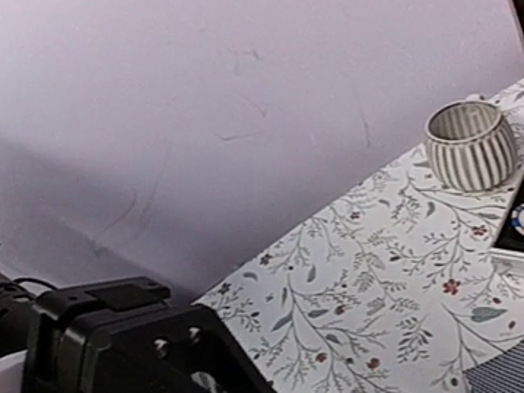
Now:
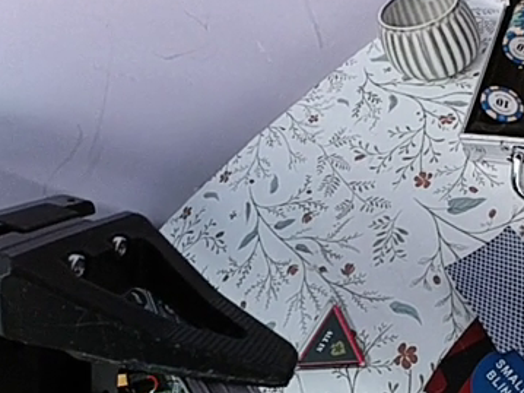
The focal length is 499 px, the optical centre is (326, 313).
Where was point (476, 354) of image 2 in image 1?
out of view
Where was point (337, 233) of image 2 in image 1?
[367, 328]
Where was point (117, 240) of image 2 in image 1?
[193, 330]
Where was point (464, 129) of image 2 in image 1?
[494, 243]
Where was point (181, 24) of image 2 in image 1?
[242, 108]
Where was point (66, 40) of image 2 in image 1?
[133, 106]
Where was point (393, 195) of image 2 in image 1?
[422, 298]
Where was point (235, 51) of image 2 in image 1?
[288, 141]
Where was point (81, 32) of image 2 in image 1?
[148, 102]
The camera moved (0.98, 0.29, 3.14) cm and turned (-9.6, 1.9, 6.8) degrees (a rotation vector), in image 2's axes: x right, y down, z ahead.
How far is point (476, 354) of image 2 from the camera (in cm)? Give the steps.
Match in image 1: out of view, so can't triangulate
Depth ≈ 33.2 cm
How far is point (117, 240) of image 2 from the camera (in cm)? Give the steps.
Match in image 1: (193, 330)
Lens distortion: too large to triangulate
Depth ≈ 13.6 cm
